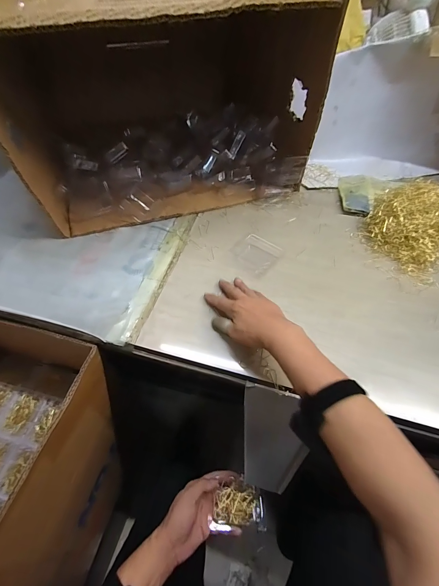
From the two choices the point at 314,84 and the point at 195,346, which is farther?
the point at 314,84

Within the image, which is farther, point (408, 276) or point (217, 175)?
point (217, 175)

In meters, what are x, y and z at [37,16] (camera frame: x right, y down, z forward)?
(-0.221, -0.335, 0.337)

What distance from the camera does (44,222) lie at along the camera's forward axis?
571 millimetres

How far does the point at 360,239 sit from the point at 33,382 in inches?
29.61

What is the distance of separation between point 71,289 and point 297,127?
556 mm

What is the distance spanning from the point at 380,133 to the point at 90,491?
1.031m

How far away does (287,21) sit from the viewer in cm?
53.6

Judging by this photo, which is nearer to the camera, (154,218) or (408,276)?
(408,276)

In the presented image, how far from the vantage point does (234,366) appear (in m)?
0.418

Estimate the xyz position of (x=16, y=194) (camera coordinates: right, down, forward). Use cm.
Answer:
(-44.9, -21.8, 61.4)

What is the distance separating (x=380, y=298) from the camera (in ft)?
1.627

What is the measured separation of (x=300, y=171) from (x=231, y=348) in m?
0.421

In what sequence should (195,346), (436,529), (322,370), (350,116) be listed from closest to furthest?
1. (436,529)
2. (322,370)
3. (195,346)
4. (350,116)

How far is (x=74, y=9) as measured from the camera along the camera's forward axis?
1.114 feet

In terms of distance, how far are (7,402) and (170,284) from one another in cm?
42.5

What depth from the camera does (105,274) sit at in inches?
20.09

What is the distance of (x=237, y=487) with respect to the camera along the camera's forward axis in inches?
18.06

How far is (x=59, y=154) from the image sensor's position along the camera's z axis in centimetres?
59.7

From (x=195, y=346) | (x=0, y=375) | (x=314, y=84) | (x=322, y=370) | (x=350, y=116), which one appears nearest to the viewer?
(x=322, y=370)

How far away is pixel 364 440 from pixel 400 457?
1.10 inches

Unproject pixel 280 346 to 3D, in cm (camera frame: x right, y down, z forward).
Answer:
(7.4, 6.6, 34.2)

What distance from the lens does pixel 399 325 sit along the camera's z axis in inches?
17.74
